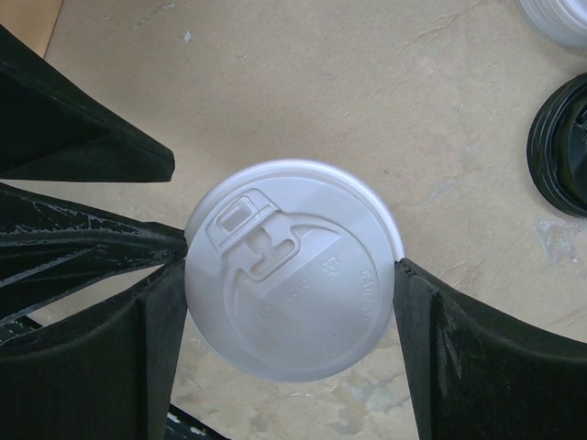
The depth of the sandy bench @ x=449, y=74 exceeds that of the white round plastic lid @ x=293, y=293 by 0.098 m.
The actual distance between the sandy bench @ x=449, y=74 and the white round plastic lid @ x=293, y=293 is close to 0.180 m.
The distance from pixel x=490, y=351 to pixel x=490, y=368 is 0.003 m.
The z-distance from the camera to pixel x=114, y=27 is 0.257 m.
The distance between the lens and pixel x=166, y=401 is 0.120 m.
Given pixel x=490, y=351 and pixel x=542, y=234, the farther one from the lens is pixel x=542, y=234.
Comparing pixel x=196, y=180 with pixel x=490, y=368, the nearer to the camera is pixel x=490, y=368.
